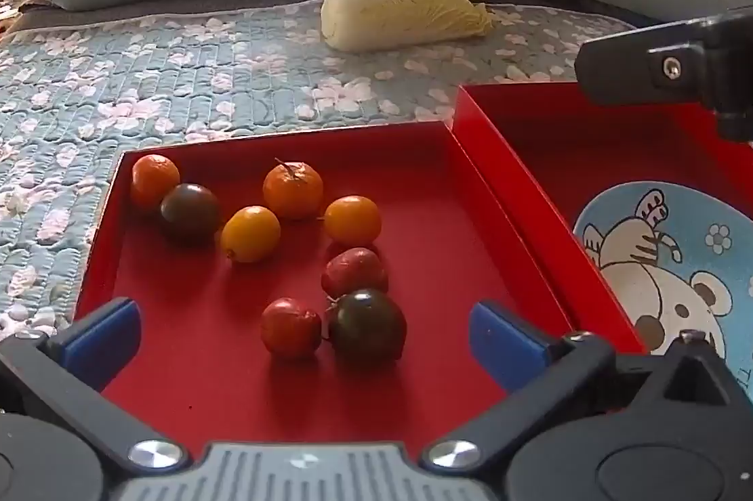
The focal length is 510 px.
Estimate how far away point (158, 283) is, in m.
0.292
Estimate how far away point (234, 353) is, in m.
0.253
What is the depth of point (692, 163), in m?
0.349
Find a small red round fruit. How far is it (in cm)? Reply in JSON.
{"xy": [289, 323], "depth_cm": 23.7}
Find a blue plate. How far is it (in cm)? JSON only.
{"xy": [680, 256], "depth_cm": 28.0}
